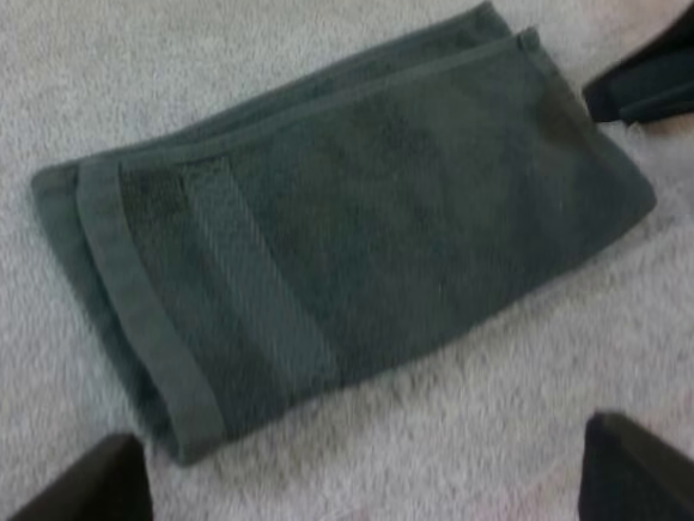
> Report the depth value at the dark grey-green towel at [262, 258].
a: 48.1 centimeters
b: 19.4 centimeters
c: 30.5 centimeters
c
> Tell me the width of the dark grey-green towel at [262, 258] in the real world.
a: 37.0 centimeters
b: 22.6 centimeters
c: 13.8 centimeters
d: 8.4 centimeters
c
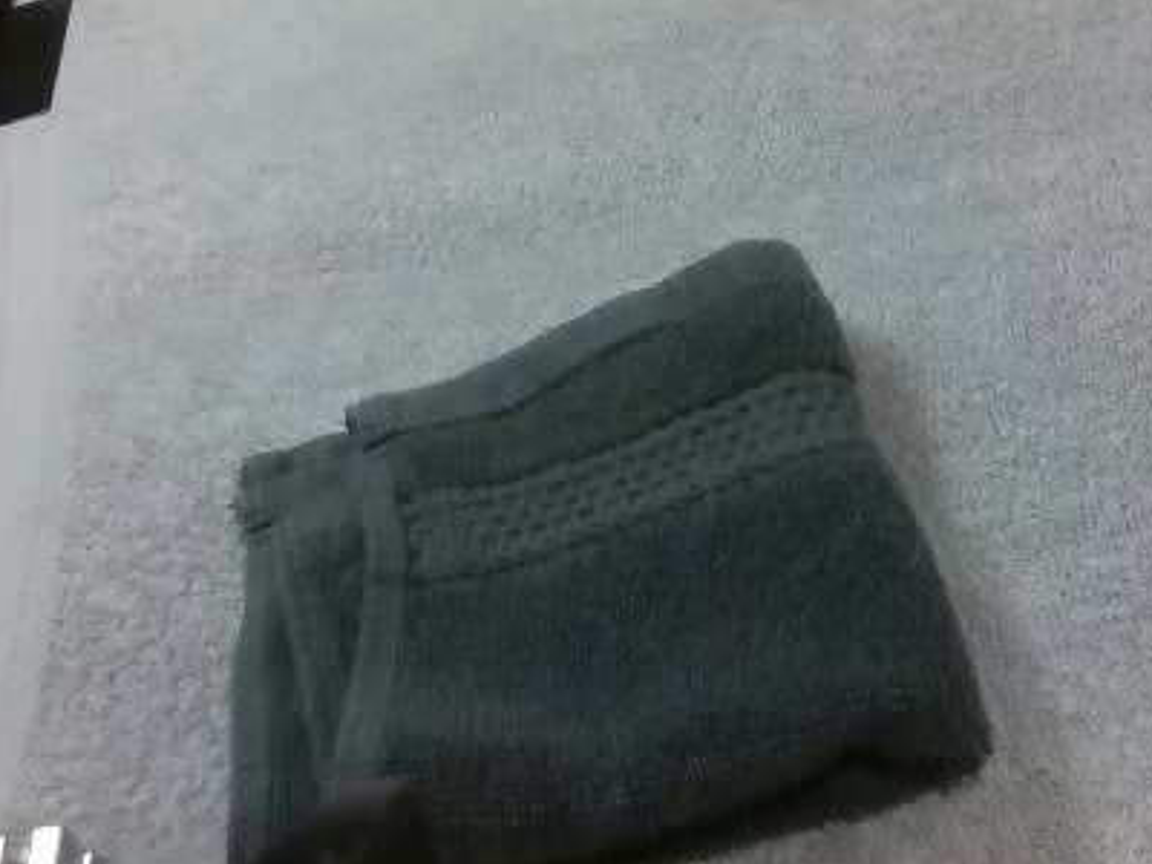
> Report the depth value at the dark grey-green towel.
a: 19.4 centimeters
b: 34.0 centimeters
b
